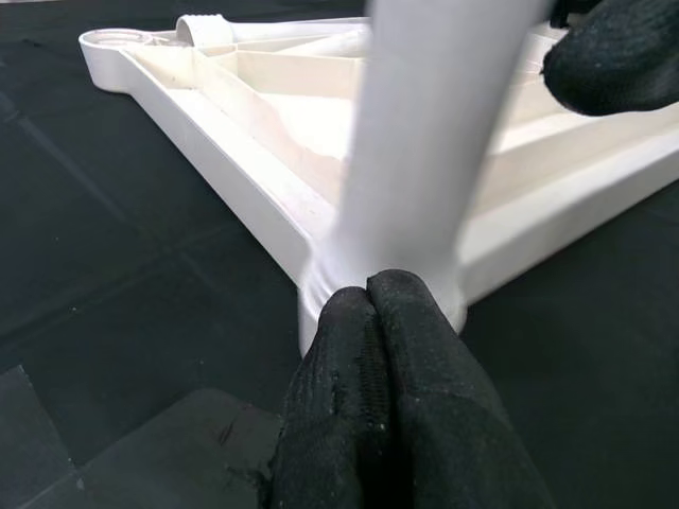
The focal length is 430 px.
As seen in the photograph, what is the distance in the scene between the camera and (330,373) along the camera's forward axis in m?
0.06

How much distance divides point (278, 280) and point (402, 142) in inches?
4.65

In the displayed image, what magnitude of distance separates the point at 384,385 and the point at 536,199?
18.4 cm

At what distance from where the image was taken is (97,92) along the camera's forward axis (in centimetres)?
34.3

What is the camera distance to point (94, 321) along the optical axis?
0.19 m

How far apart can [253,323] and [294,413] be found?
0.13 m

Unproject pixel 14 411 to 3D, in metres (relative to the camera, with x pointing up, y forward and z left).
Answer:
(-0.056, 0.154, 0.118)

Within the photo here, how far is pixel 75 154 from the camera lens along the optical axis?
0.906 ft

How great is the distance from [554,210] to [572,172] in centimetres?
4.7

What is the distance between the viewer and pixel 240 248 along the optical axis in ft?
0.73

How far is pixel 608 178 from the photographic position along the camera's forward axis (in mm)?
239

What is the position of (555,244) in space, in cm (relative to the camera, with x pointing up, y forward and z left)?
(0.6, 23.0, -11.2)

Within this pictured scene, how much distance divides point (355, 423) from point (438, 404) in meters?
0.01

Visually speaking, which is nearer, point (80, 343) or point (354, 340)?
point (354, 340)

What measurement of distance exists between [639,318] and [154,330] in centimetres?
23.6

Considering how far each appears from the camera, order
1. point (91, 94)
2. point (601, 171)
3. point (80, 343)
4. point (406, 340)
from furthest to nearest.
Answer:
1. point (91, 94)
2. point (601, 171)
3. point (80, 343)
4. point (406, 340)

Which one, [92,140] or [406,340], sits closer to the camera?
[406,340]

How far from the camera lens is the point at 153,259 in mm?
216

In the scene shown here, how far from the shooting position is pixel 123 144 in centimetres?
28.8

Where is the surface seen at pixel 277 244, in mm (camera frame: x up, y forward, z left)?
(5, 201, 31)

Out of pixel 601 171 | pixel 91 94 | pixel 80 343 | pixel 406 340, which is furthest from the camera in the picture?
pixel 91 94

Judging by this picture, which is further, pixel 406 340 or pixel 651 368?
pixel 651 368

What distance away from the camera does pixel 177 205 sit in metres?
0.25
